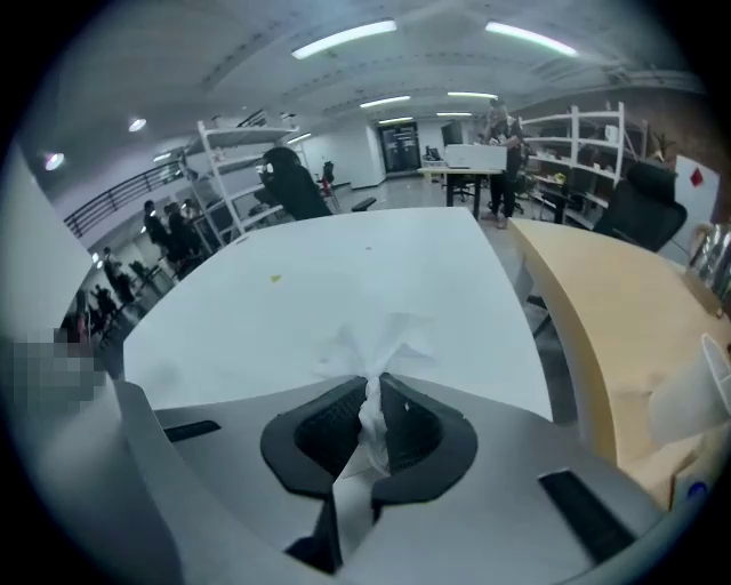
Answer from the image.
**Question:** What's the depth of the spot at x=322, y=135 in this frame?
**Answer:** Somewhere near 439.5 cm.

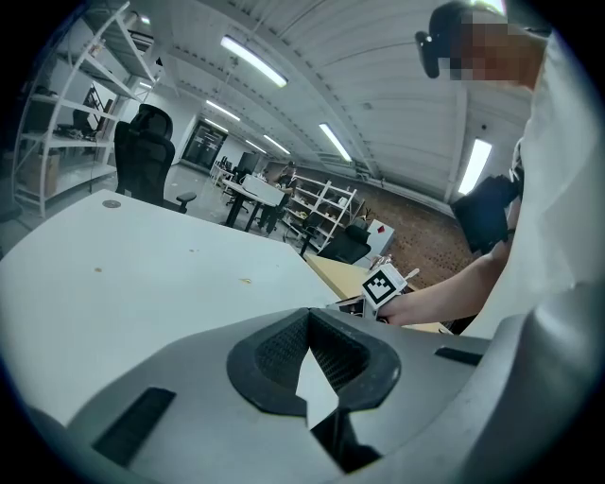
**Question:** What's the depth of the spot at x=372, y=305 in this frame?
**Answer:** Somewhere near 25.7 cm.

